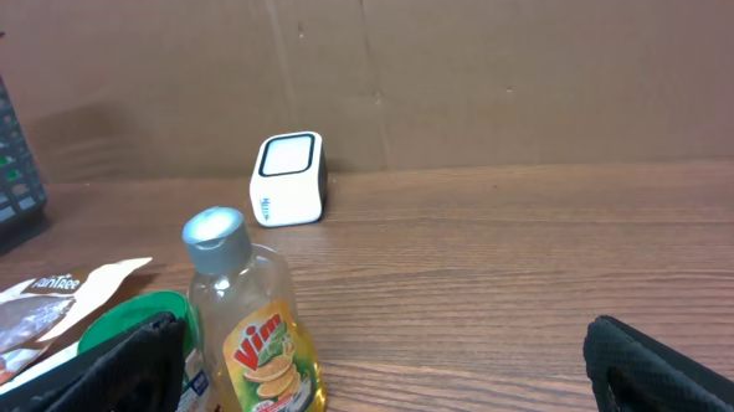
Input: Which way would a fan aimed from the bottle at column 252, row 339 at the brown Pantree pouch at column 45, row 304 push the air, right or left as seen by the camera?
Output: Left.
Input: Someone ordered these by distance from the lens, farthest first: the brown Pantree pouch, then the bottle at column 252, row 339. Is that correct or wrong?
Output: Correct.
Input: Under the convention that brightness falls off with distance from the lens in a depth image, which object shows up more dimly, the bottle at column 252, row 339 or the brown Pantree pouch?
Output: The brown Pantree pouch.
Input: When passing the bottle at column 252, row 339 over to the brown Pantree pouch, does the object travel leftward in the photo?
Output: Yes.
